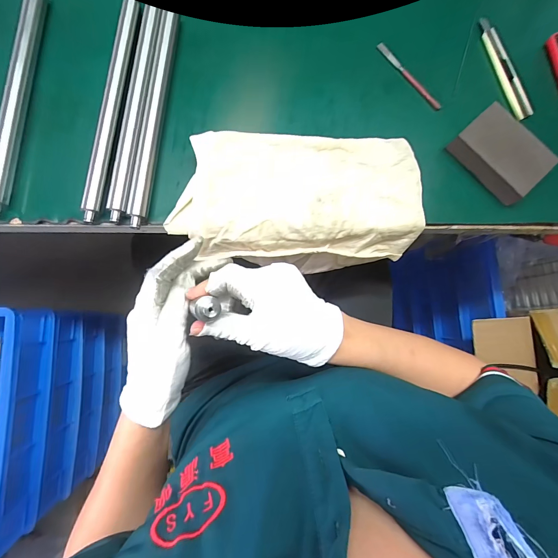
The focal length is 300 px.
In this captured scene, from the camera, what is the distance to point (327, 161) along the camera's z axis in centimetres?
32.6

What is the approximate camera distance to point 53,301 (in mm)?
1289

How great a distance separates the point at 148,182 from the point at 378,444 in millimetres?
306

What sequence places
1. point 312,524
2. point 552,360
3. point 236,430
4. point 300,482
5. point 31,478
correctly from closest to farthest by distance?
point 312,524, point 300,482, point 236,430, point 552,360, point 31,478

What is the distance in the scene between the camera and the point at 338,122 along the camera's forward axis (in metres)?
0.346

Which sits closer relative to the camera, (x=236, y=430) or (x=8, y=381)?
(x=236, y=430)

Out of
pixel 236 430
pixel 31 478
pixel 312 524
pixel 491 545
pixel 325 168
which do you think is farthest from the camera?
pixel 31 478

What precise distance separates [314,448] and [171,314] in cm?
14.2

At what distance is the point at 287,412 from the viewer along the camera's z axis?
23.6cm

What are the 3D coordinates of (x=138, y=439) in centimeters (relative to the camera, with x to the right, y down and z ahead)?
(-12.0, 13.7, 26.0)

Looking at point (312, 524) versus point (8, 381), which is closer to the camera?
point (312, 524)

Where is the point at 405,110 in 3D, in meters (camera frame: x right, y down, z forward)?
(0.146, -0.194, 0.351)

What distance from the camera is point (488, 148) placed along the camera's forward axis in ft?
1.086

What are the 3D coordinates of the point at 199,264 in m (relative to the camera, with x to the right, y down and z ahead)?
(-0.067, -0.012, 0.259)

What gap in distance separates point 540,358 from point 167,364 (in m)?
0.576

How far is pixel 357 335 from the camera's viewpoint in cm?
27.6

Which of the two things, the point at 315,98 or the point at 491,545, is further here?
the point at 315,98

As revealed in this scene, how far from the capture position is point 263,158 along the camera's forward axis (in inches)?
12.68

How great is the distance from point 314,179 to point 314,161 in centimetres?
2.1

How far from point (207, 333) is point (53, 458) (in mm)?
648

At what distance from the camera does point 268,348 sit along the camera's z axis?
24.5cm

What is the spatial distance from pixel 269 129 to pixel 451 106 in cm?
21.2

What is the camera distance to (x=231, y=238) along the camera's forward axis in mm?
316
